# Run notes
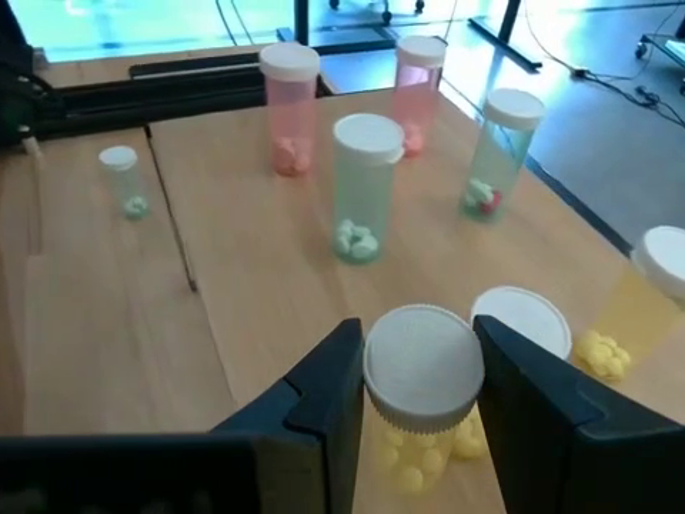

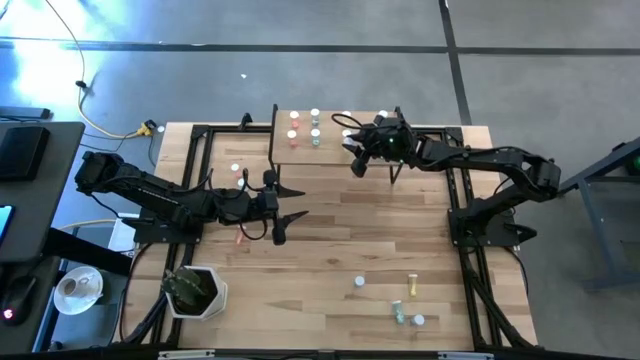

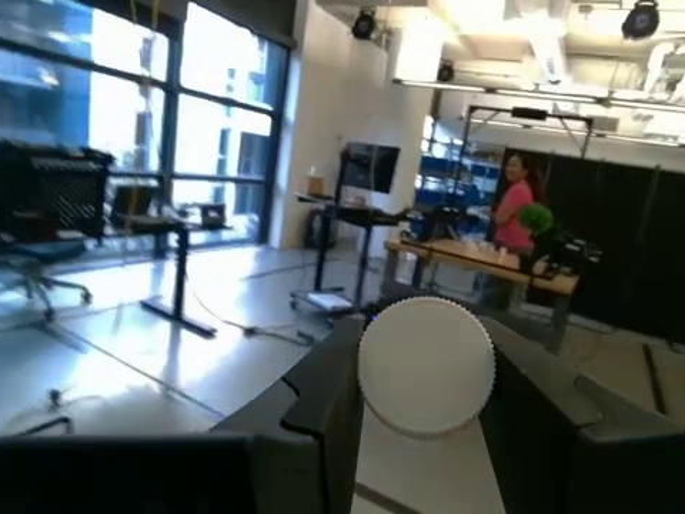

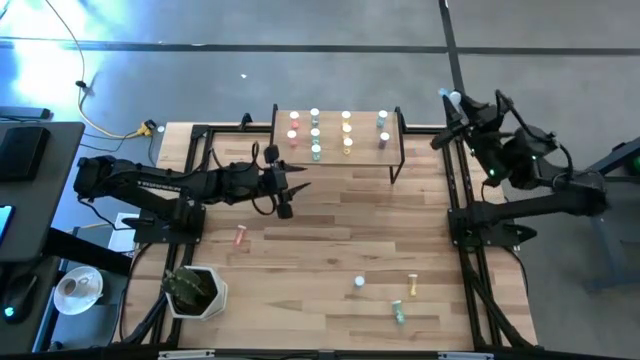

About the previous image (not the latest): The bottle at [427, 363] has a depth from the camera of 8.7 cm.
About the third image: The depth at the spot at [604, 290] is 444.6 cm.
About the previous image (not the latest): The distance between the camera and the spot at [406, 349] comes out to 8.8 cm.
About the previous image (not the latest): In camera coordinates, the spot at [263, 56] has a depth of 501.6 cm.
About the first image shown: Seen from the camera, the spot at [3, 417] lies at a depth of 30.4 cm.
